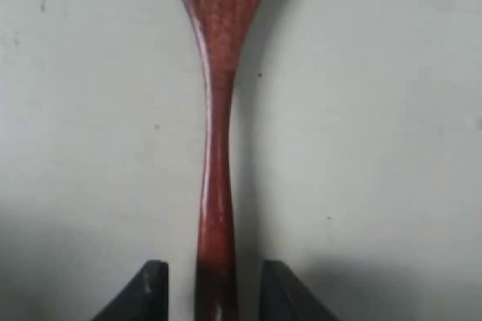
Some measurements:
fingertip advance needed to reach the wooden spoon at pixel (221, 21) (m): 0.028
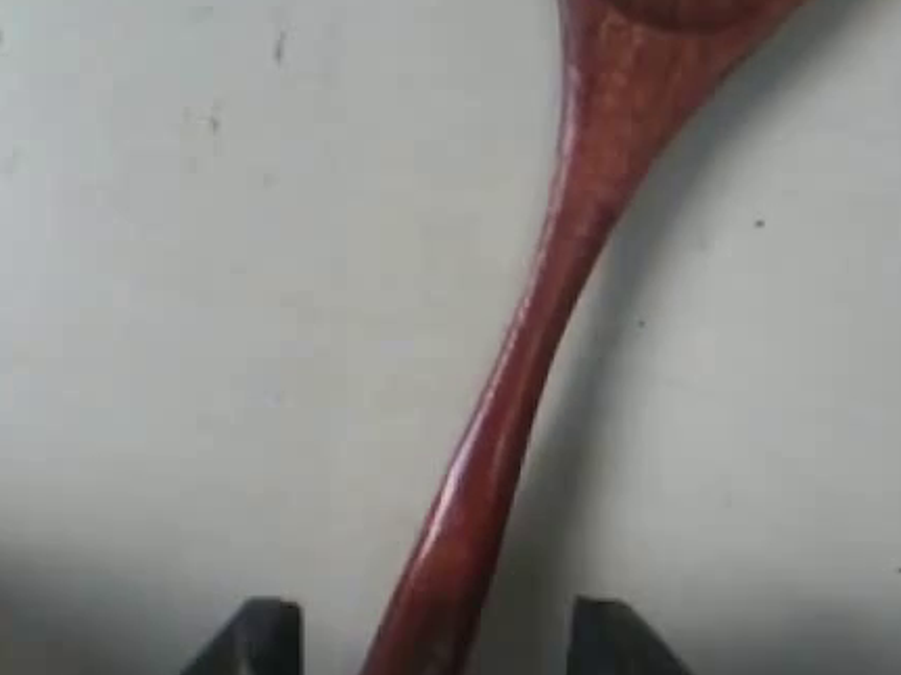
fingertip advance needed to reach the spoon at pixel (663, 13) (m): 0.038
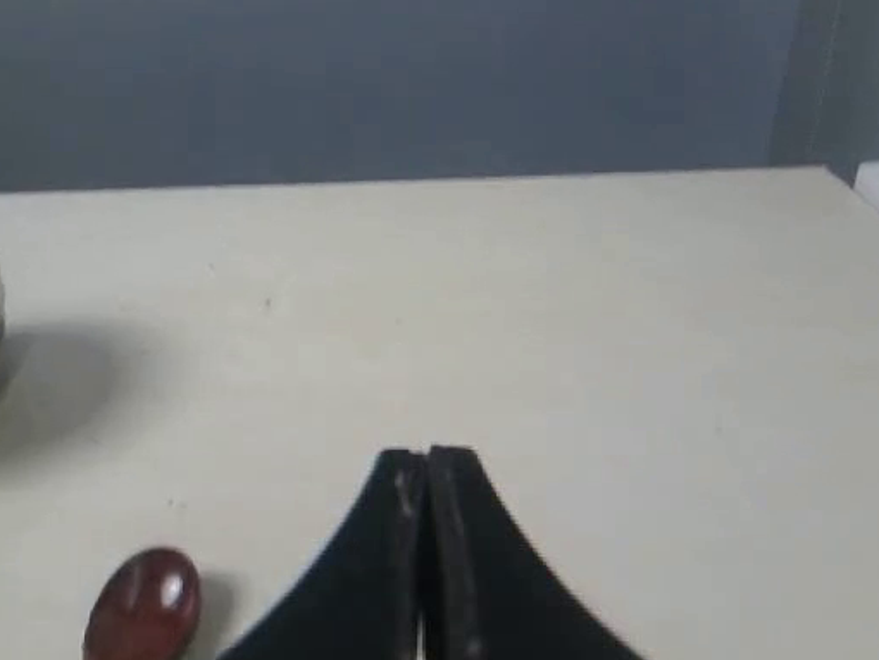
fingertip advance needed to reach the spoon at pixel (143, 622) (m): 0.150
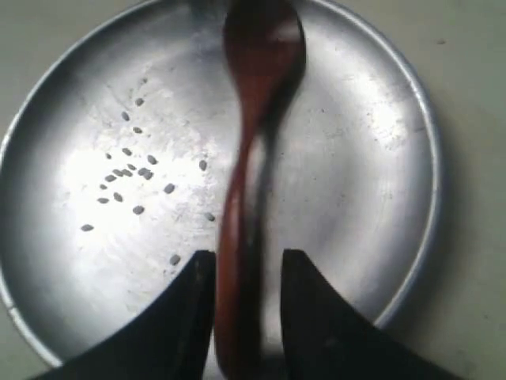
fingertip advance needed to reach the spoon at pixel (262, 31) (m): 0.118
